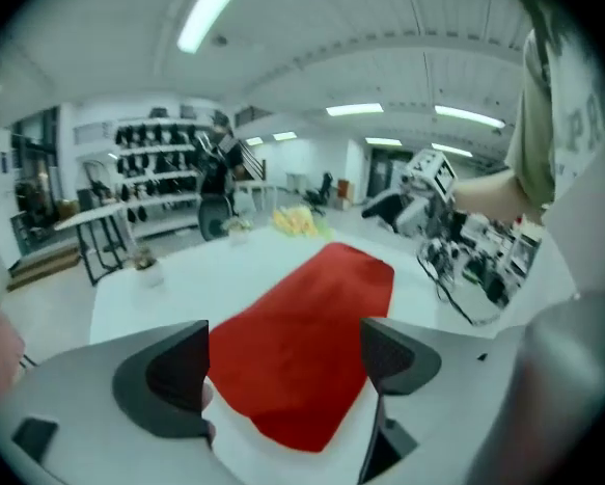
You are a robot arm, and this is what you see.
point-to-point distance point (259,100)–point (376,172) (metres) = 5.39
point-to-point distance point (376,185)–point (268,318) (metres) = 7.46
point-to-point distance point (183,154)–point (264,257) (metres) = 2.80
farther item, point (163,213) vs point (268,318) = point (163,213)
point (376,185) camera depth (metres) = 6.38
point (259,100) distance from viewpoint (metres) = 2.78
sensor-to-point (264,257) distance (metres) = 0.42
